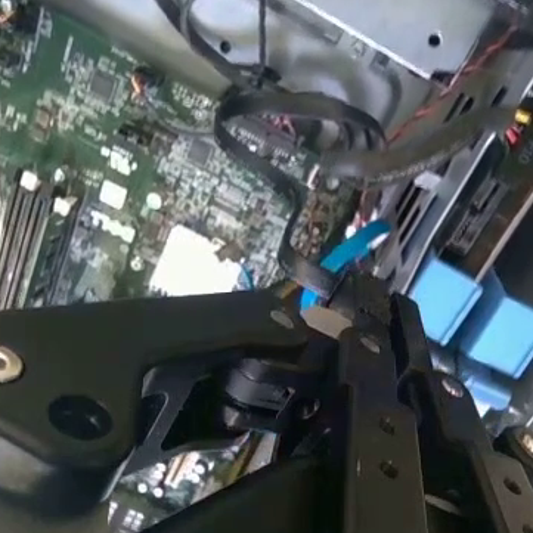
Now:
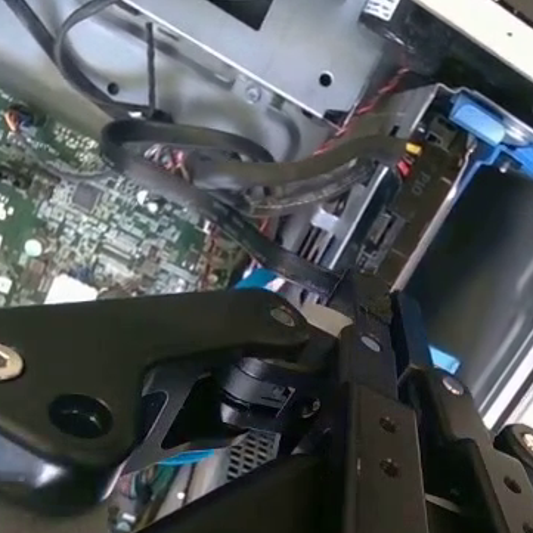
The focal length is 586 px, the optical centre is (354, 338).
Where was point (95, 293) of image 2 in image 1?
[206, 243]
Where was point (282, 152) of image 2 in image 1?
[383, 105]
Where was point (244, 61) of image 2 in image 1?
[355, 23]
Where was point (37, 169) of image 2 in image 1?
[157, 126]
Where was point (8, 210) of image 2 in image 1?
[132, 165]
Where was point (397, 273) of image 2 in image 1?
[499, 237]
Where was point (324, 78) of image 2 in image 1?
[433, 39]
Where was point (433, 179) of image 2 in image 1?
out of view
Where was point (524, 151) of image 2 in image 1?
out of view
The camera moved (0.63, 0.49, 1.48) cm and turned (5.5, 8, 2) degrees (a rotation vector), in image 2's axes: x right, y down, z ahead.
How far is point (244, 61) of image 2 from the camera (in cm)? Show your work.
Same point in image 1: (355, 23)
Lens distortion: small
With the camera's turn undone = (355, 23) rotated by (-5.5, -8, -2) degrees = (265, 91)
Shift in y = 91 - 61 = 30 px
Pixels from centre = 91 - 338 = -247 px
Depth = (focal length · move down - pixels from centre · move ahead) / shift = (586 · 0.49 - (-247) · 1.48) / 30 = (287.14 - (-365.56)) / 30 = 652.7 / 30 = 21.8 cm
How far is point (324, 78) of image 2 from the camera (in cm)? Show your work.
Same point in image 1: (433, 39)
Lens distortion: small
With the camera's turn undone = (433, 39) rotated by (-5.5, -8, -2) degrees = (340, 108)
Shift in y = 108 - 78 = 30 px
Pixels from centre = 108 - 338 = -230 px
Depth = (focal length · move down - pixels from centre · move ahead) / shift = (586 · 0.49 - (-230) · 1.48) / 30 = (287.14 - (-340.4)) / 30 = 627.54 / 30 = 20.9 cm
